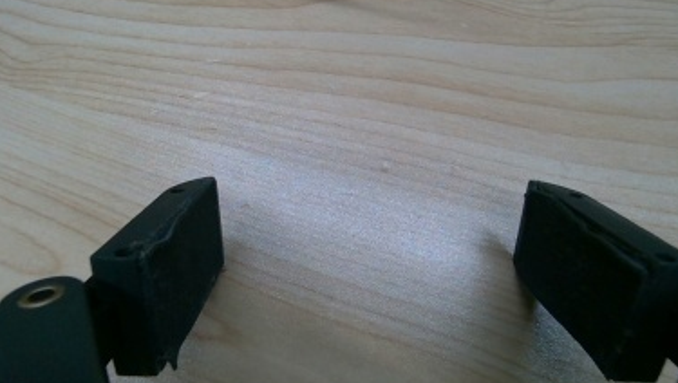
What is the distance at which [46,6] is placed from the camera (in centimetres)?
14.6

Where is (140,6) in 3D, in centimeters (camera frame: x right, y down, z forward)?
(-7.5, -7.0, 14.6)

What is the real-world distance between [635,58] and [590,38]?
0.053 ft

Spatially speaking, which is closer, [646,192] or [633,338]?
[633,338]

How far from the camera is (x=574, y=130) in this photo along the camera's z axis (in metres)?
0.121

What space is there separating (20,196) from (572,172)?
159mm

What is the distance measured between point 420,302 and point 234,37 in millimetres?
109

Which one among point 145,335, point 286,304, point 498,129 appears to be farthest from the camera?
point 498,129

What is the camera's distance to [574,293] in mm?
73

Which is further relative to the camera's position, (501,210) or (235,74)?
(235,74)

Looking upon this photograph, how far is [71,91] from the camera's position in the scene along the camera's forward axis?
12.7 cm

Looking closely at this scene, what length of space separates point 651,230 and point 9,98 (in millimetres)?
197

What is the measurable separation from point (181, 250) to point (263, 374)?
39 mm

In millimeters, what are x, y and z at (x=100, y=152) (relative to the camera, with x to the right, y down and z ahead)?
(-72, -12, 117)

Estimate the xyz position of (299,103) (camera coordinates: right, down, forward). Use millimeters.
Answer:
(-13, -28, 126)

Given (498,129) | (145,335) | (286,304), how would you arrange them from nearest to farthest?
(145,335) → (286,304) → (498,129)

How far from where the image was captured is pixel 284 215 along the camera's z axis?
10.8 cm

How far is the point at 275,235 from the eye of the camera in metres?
0.105

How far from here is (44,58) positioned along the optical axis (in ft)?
0.439

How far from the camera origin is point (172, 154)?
0.117m

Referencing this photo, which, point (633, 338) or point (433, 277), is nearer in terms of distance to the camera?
point (633, 338)

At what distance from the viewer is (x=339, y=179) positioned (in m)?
0.113

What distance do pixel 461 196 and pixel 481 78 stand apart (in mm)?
45
